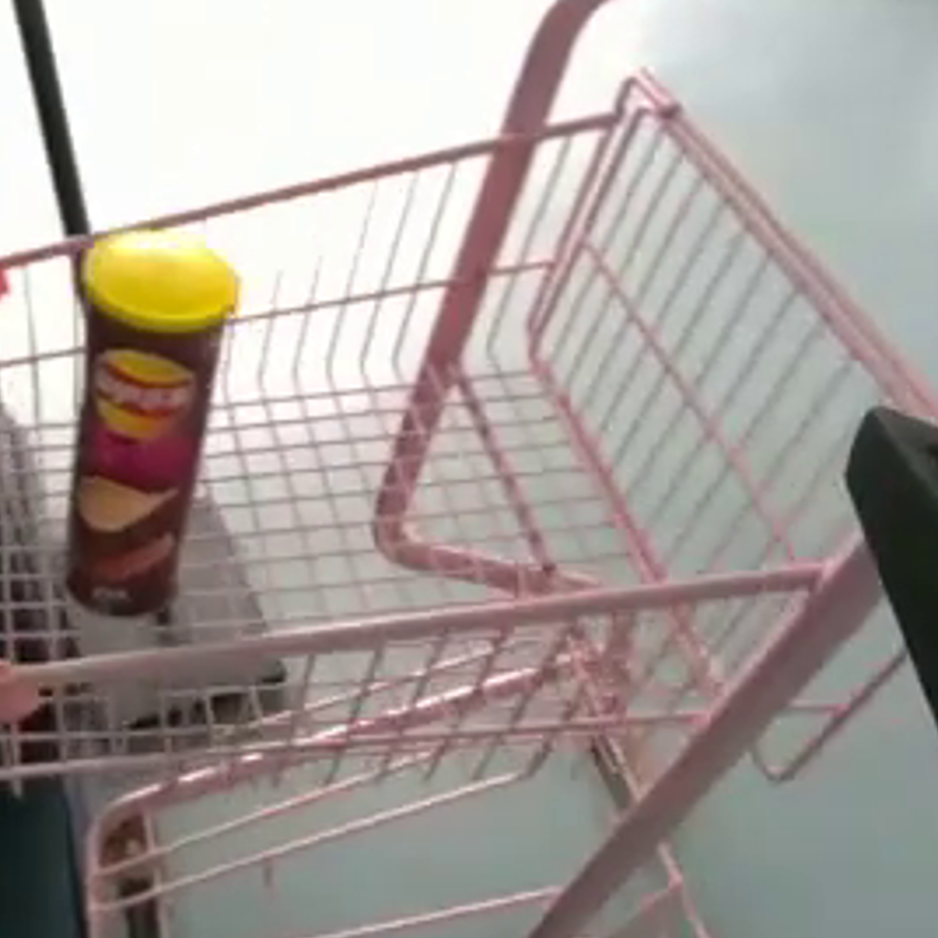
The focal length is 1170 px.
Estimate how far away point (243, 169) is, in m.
2.104
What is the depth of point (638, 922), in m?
1.115
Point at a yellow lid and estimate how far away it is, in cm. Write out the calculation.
Location: (159, 278)
Opposite edges: (85, 281), (236, 281)
Size in pixels = 236 - 85 = 151 px
True size ≈ 6.5 cm
Depth = focal length × true size / size in pixels = 1170 × 6.5 / 151 = 50.4 cm
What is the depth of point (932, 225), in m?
1.995
